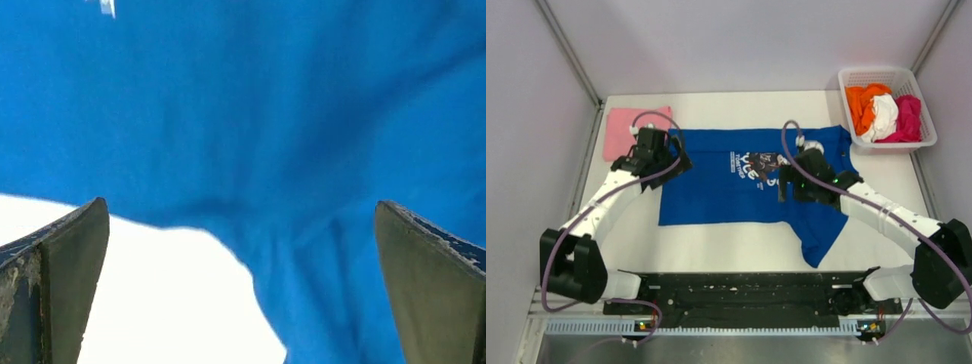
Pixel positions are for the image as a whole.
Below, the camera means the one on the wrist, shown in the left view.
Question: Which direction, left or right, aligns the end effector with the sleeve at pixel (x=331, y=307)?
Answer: right

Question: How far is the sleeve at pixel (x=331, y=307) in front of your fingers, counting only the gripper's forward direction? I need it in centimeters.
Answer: 1.0cm

